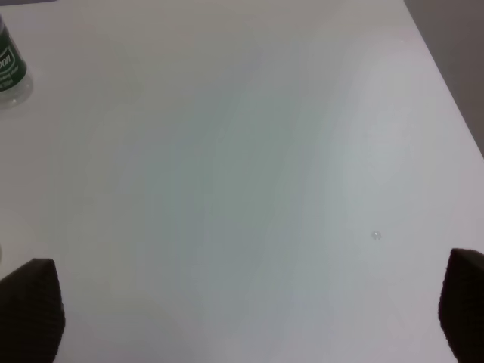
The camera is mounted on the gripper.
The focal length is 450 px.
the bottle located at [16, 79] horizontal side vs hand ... left
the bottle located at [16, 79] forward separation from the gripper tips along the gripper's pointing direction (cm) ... 36
